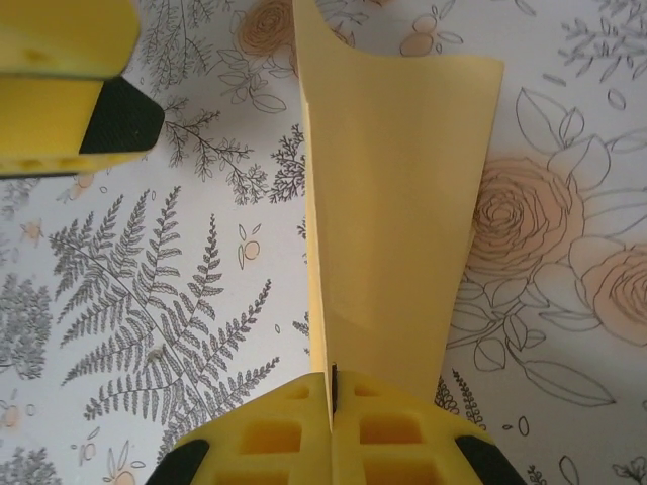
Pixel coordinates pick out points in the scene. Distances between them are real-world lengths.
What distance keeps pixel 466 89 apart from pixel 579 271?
0.234 feet

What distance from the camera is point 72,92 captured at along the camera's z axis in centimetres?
11.7

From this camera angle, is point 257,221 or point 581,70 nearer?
point 581,70

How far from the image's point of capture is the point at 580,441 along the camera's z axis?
0.317 feet

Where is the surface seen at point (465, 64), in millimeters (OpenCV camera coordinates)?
(50, -64, 141)

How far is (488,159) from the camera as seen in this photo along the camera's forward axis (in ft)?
0.418

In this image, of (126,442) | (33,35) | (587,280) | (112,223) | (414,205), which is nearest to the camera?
(33,35)

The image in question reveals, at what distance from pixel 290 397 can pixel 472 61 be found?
12.8 centimetres

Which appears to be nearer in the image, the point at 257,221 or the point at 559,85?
the point at 559,85

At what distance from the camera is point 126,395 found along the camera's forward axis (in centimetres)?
15.9

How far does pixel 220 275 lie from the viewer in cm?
15.8

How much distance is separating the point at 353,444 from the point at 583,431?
2.80 inches

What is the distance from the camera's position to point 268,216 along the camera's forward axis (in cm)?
15.7

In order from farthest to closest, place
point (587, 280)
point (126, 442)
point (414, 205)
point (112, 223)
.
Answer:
1. point (112, 223)
2. point (126, 442)
3. point (414, 205)
4. point (587, 280)

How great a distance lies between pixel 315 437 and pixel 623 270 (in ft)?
0.304

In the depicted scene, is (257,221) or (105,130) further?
(257,221)

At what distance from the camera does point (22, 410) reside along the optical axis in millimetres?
181

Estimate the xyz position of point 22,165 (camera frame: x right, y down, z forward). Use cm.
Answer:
(-9.3, -2.4, 11.9)

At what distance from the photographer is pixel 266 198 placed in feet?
0.525

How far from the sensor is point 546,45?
0.131 m

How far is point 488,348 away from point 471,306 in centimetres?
1.2

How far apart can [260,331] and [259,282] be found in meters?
0.018

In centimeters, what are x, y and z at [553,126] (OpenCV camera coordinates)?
(7.1, -3.6, 12.2)
